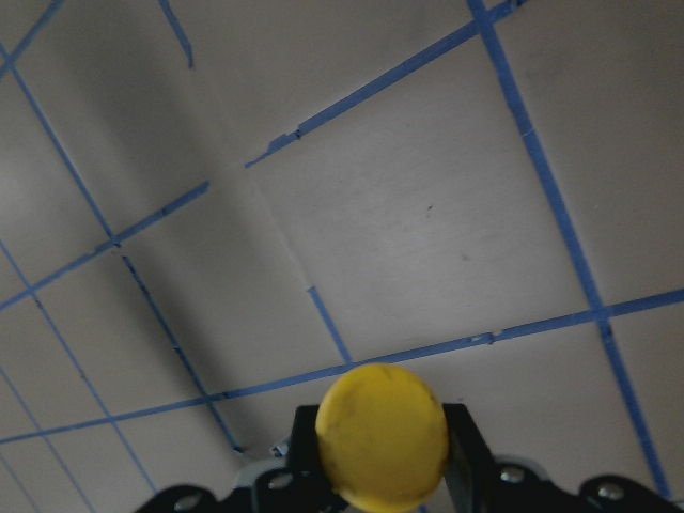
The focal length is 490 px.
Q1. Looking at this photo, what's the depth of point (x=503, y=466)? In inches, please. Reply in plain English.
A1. Approximately 4.6 inches.

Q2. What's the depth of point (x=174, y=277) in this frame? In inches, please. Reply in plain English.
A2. It's 23.3 inches away.

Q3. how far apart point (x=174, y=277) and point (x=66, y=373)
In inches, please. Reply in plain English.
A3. Looks like 14.0 inches.

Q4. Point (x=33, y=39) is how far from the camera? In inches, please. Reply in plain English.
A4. It's roughly 21.3 inches from the lens.

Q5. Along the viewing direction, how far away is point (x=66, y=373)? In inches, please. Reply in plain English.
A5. 31.2 inches, roughly.

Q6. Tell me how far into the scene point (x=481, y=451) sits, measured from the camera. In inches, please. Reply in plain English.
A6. About 5.0 inches.

